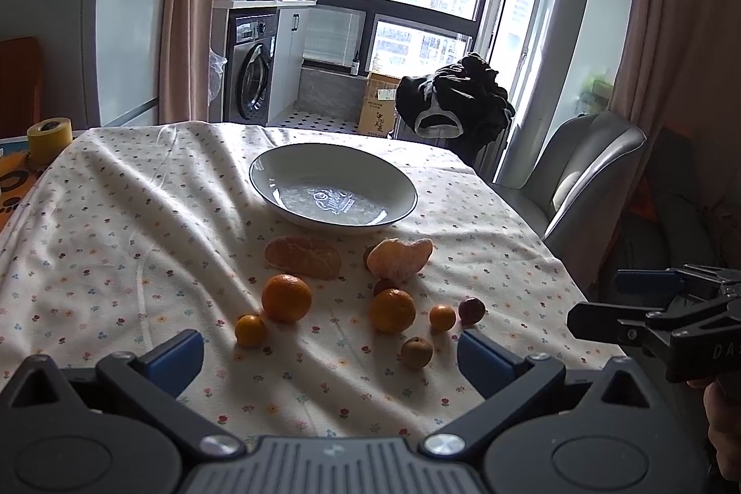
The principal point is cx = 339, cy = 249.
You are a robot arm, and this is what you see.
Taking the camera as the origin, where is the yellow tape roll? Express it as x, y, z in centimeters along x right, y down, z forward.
(-43.8, -16.0, 46.1)
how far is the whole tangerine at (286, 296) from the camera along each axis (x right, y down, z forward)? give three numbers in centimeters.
(-3.6, 4.4, 30.3)
